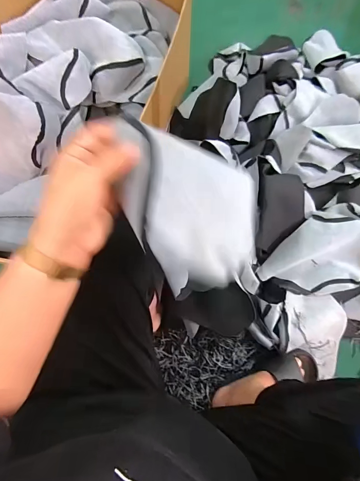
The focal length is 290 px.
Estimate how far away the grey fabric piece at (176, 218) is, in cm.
31.9
